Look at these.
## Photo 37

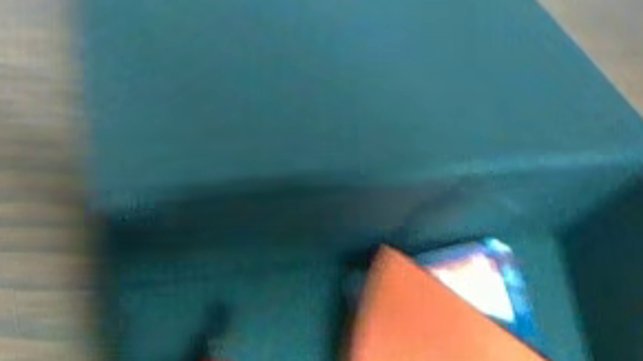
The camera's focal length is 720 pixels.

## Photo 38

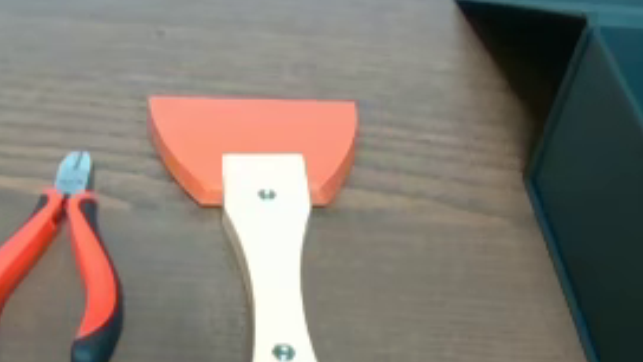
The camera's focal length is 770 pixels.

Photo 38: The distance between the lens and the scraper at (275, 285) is 265 mm.
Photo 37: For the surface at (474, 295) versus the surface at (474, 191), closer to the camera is the surface at (474, 191).
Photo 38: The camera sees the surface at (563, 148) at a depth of 317 mm.
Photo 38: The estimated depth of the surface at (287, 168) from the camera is 314 mm.
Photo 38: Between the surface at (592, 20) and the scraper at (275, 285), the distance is 155 mm.
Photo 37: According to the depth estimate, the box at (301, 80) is 258 mm from the camera.
